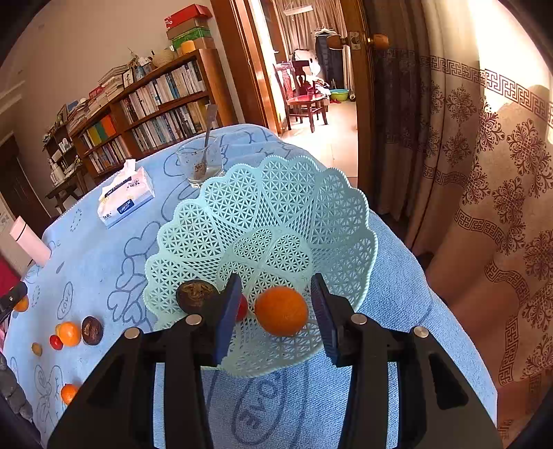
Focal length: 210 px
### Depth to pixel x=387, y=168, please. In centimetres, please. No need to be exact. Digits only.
89

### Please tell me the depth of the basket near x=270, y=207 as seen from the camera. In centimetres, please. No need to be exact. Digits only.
24

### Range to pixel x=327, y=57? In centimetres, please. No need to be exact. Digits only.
316

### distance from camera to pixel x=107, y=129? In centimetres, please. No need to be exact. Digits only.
123

